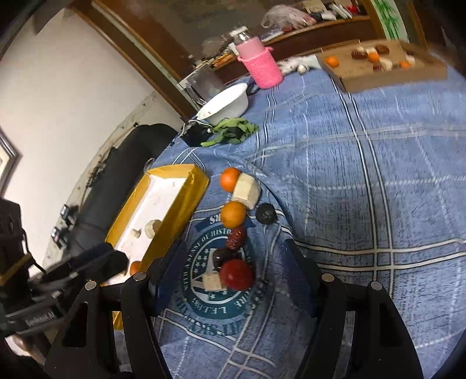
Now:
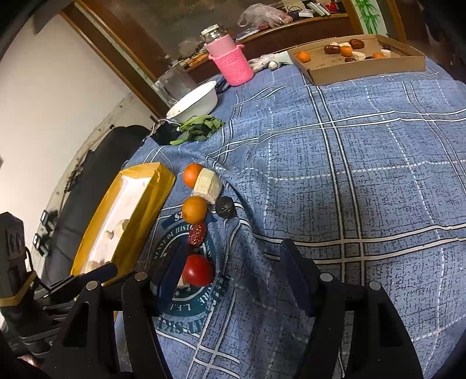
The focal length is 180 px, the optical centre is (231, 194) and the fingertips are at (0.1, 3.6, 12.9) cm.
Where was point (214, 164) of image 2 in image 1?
[254, 170]
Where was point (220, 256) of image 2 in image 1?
[259, 261]
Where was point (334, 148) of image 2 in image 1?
[368, 160]
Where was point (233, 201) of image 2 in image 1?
[274, 208]
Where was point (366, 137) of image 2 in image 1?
[397, 150]
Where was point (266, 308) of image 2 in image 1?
[303, 311]
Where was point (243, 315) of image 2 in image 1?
[283, 319]
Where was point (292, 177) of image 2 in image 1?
[330, 187]
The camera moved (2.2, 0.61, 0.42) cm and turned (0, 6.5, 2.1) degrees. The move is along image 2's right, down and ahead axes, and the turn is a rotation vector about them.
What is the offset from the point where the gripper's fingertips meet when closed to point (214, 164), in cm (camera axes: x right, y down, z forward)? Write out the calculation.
Match in image 1: (254, 170)
Lens distortion: small
Without the rotation = (254, 170) rotated by (0, -6.5, -2.1) degrees = (233, 170)
Shift in x = 233 − 214 = 19 px
Pixels from centre = 233 − 231 = 2 px
Depth = (focal length × move right − pixels from centre × move ahead) ÷ shift = (180 × 2.2 − 2 × 0.42) ÷ 19 = (396 − 0.84) ÷ 19 = 395.16 ÷ 19 = 20.8 cm
Right of the camera = (x − centre x) × depth ÷ focal length = (214 − 231) × 20.8 ÷ 180 = -2.0 cm
Down from the camera = (y − centre y) × depth ÷ focal length = (164 − 194) × 20.8 ÷ 180 = -3.5 cm
Offset = (right, down, depth) − fingertips = (-2.0, -3.5, 20.8) − (0.1, 3.6, 12.9) = (-2.1, -7.1, 7.9) cm
Between the fingers? no
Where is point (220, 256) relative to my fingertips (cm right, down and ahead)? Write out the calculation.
Match in image 1: (259, 261)
Lens distortion: too large to triangulate
Estimated depth ≈ 16.0 cm
Right of the camera ≈ -1.1 cm
Down from the camera ≈ 5.7 cm
Offset = (right, down, depth) − fingertips = (-1.1, 5.7, 16.0) − (0.1, 3.6, 12.9) = (-1.2, 2.1, 3.1) cm
Between the fingers? no
